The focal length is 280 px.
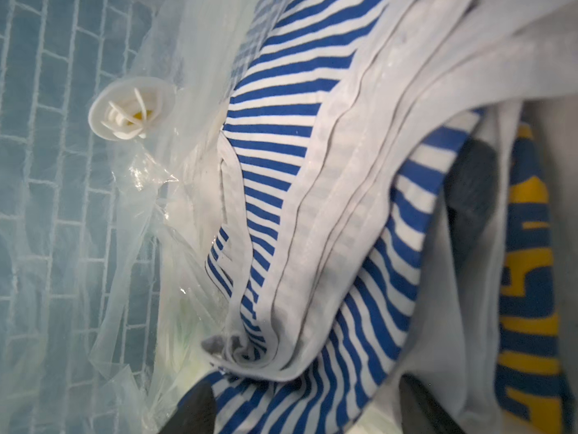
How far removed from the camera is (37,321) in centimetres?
50.7

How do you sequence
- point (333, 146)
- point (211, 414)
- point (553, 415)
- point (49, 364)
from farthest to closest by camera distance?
point (49, 364) > point (333, 146) > point (211, 414) > point (553, 415)

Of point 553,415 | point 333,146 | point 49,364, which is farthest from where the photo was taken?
point 49,364

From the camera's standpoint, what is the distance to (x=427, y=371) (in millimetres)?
83

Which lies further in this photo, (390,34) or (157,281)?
(157,281)

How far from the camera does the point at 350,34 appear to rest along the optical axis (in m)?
0.109

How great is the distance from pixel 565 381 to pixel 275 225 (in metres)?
0.117

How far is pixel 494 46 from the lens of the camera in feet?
0.215

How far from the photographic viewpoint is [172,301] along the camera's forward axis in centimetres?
46.1

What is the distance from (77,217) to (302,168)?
1.932ft

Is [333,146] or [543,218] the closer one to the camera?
[543,218]

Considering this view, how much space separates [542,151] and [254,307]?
5.27 inches

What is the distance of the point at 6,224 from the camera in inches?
19.52

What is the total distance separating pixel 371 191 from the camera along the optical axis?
93 mm

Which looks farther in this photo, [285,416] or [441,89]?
[285,416]

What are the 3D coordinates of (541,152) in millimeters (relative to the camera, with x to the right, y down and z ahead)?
(77, -18, 81)

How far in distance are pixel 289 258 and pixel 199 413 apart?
0.215 feet

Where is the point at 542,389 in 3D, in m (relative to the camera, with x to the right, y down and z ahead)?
(0.068, 0.043, 0.068)

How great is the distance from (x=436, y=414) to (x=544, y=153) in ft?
0.256

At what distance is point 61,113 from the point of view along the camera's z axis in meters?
0.547

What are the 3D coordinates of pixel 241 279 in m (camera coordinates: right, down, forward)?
(-0.028, 0.036, 0.170)

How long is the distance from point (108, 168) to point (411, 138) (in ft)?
2.108

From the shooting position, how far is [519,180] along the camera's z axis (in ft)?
0.238
